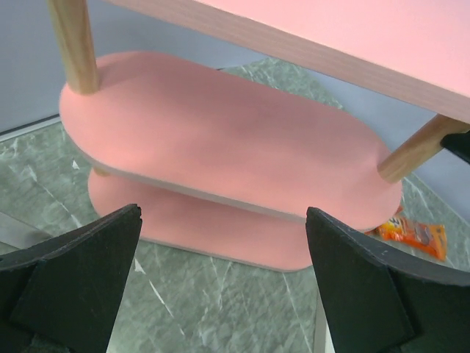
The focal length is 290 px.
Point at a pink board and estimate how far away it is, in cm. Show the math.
Pixel: (170, 123)
Edges: (62, 94), (400, 184)
Size in the image = sqrt((400 - 62)**2 + (184 - 94)**2) = 350 px
Physical size ~ 38.9 cm
Depth = focal length * physical size / size in the image = 290 * 38.9 / 350 = 32.2 cm
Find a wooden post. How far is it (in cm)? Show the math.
Pixel: (421, 146)
Edges: (413, 134), (430, 157)
Size in the image = sqrt((430 - 413)**2 + (157 - 134)**2) = 29 px
Physical size ~ 2.9 cm
Depth = focal length * physical size / size in the image = 290 * 2.9 / 29 = 29.0 cm
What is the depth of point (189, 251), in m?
0.43
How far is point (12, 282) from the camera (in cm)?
6.4
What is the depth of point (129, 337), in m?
0.36
